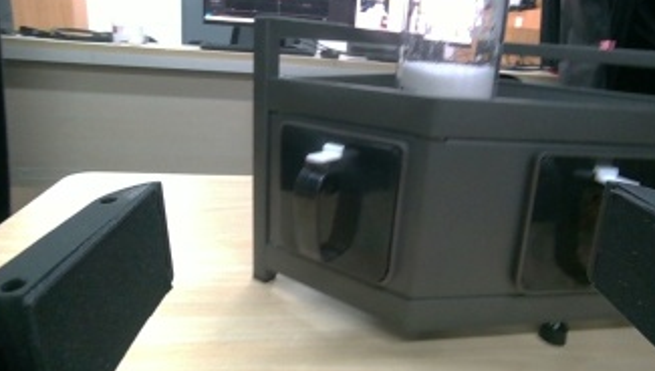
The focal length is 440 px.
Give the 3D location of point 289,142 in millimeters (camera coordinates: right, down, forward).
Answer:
(-21, -24, 246)

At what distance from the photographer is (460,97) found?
0.200 metres

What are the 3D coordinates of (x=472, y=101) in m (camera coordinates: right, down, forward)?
(0.068, -0.039, 0.201)

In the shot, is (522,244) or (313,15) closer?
(522,244)

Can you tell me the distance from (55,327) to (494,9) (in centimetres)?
24.3

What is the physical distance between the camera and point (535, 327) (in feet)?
0.851

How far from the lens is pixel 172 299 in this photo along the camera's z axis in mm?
269

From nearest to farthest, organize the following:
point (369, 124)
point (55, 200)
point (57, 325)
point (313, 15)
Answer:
point (57, 325)
point (369, 124)
point (55, 200)
point (313, 15)

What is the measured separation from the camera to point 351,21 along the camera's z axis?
6.057 ft

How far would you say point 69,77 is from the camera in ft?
4.805

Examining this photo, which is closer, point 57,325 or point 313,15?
point 57,325

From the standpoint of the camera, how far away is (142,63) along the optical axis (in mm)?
1486

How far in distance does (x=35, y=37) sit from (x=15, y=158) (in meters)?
0.422

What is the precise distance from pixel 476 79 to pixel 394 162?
0.251 feet

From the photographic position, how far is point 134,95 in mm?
1525

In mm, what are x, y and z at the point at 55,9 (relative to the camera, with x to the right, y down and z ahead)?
(-2085, -1354, 3326)

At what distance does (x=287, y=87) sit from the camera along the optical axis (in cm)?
24.4

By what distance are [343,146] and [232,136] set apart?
1461 millimetres

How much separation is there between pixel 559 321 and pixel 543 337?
1.3 cm

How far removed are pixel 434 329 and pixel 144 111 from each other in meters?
1.532

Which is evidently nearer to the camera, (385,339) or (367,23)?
(385,339)

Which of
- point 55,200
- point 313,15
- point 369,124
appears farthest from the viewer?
point 313,15

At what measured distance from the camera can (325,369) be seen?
217 millimetres
